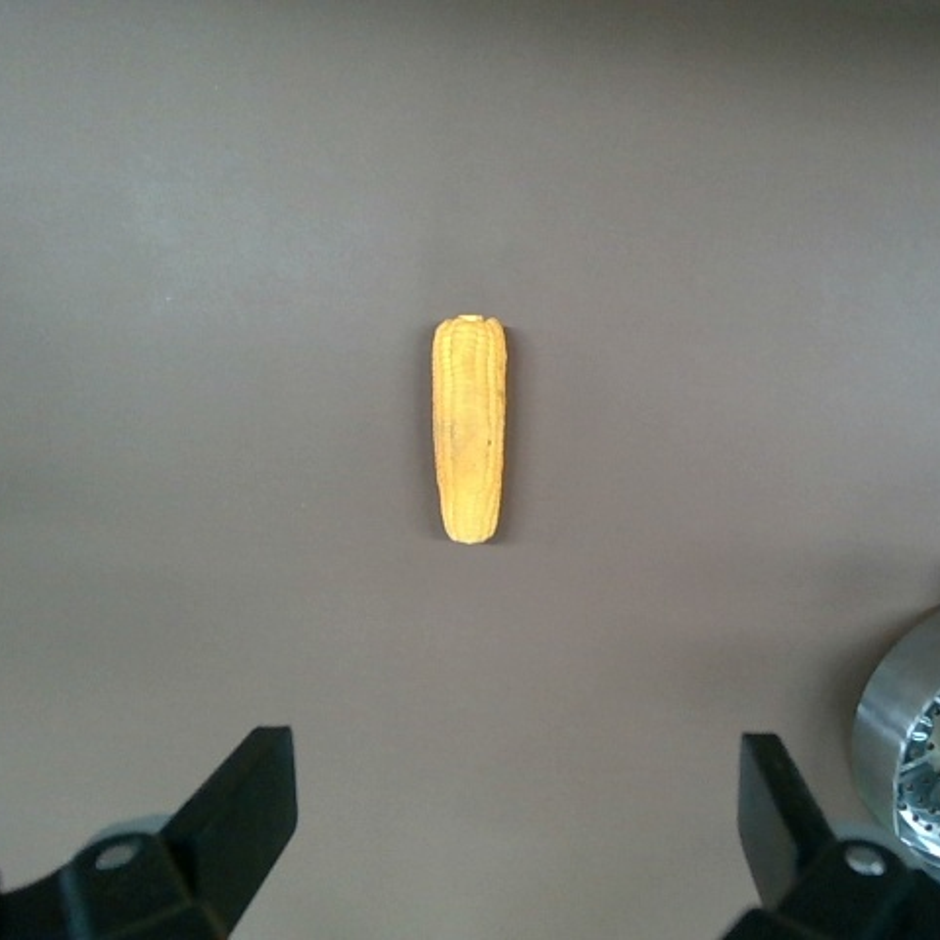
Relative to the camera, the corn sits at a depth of 50.3 cm.
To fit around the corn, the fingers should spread 4.8 cm.
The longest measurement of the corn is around 15.7 cm.
